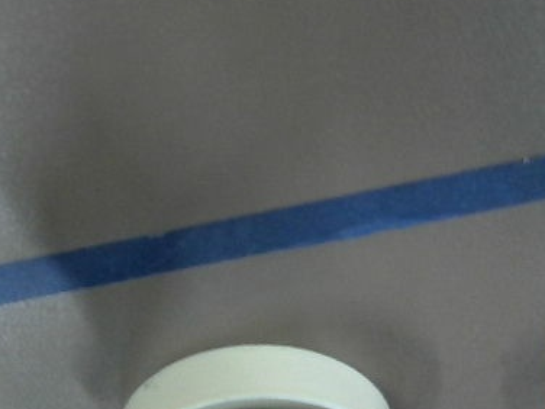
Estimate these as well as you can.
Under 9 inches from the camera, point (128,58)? yes
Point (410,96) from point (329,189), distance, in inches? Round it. 1 inch
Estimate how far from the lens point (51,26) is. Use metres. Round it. 0.10 metres
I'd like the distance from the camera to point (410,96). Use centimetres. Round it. 12 centimetres
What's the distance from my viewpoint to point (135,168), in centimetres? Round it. 12 centimetres
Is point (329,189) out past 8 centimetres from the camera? yes
